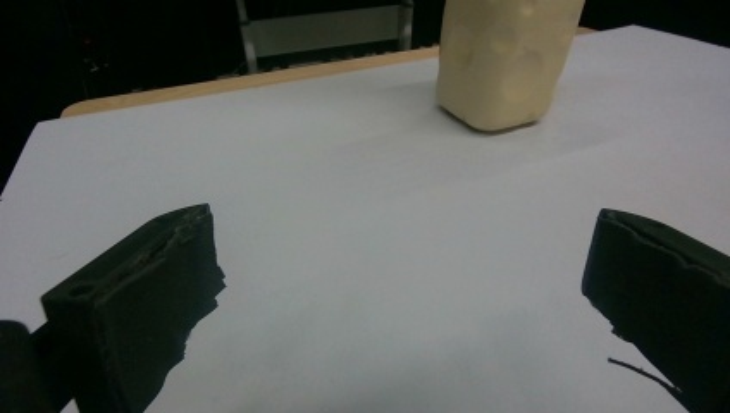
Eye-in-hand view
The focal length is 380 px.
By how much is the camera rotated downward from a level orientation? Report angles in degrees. Approximately 40°
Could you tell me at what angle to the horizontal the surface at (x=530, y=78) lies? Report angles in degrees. Approximately 89°
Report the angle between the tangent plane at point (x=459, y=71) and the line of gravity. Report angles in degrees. Approximately 0°
